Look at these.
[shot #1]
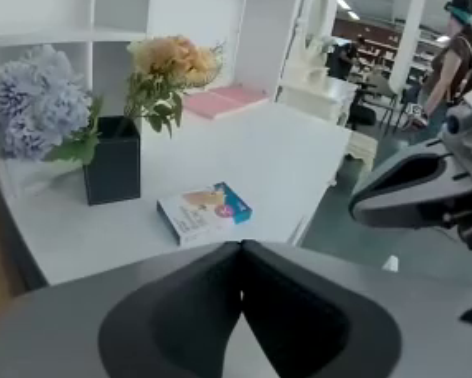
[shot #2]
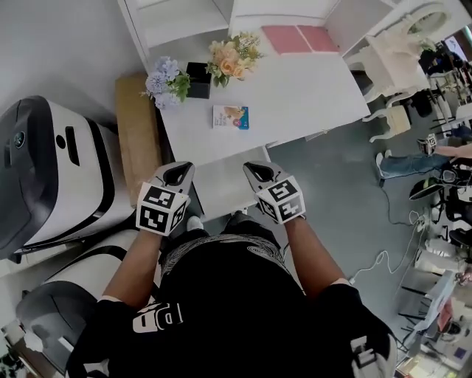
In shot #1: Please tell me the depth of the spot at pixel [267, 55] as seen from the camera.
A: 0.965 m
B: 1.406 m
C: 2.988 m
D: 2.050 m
A: 0.965 m
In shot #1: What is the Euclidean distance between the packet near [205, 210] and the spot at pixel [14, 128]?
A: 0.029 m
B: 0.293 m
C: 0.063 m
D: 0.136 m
B: 0.293 m
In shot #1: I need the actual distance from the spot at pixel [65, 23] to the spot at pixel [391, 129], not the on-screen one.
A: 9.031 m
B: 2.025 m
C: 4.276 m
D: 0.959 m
C: 4.276 m
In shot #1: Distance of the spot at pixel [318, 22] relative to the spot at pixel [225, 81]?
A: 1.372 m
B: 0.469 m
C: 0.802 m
A: 1.372 m
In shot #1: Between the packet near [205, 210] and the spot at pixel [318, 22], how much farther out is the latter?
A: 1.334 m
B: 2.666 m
A: 1.334 m
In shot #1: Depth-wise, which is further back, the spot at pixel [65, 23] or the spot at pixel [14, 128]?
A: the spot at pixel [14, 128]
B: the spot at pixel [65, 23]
B: the spot at pixel [65, 23]
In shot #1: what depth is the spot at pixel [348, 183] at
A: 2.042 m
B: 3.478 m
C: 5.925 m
A: 2.042 m
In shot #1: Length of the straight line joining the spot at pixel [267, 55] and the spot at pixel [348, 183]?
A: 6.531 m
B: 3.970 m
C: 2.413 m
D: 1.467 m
D: 1.467 m
